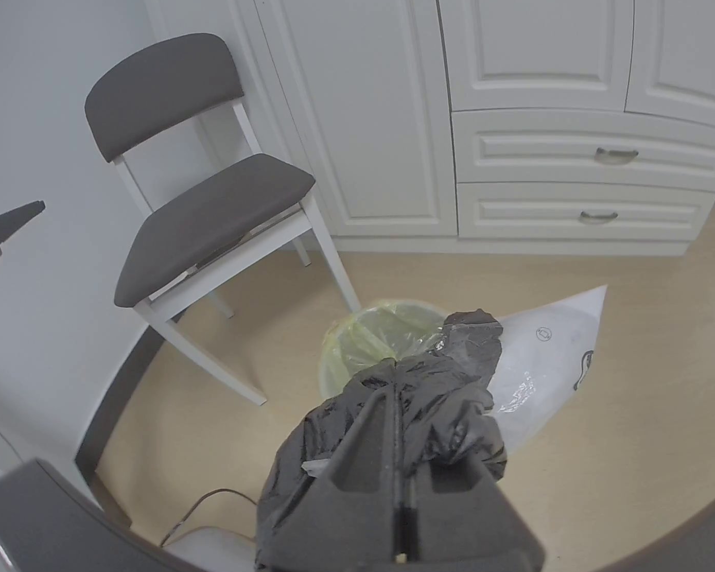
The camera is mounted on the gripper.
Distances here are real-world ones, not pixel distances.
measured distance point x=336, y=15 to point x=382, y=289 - 72 cm
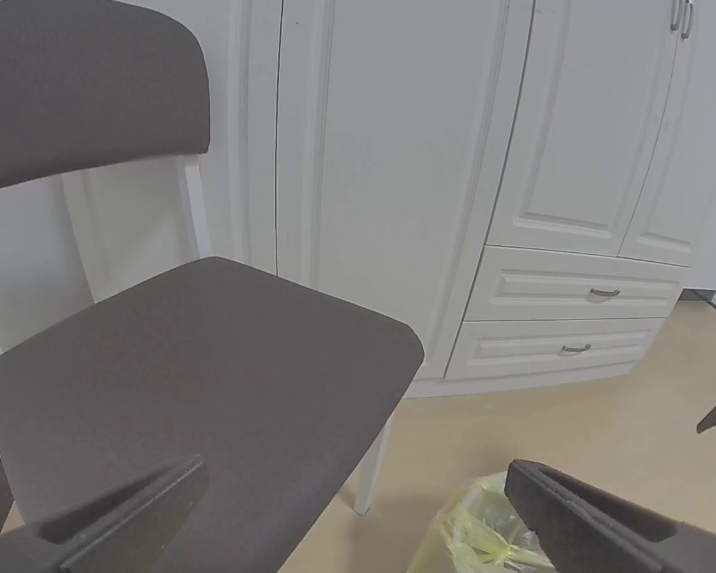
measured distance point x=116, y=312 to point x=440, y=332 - 62 cm
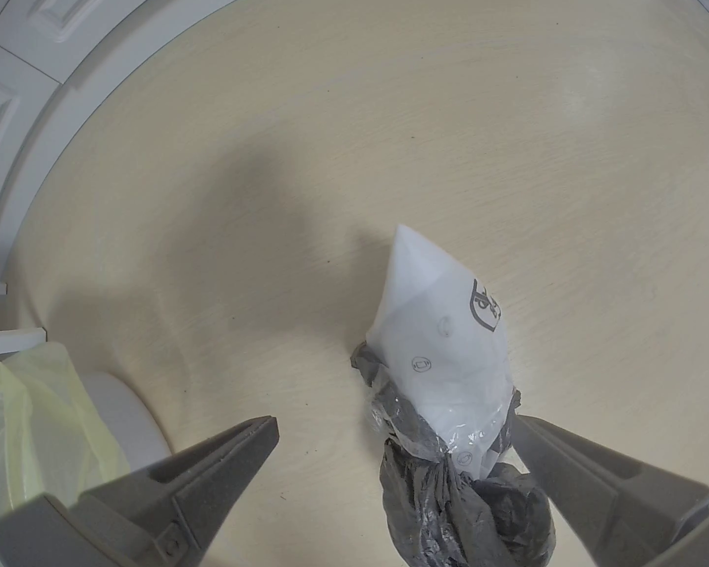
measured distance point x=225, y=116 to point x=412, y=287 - 25 cm
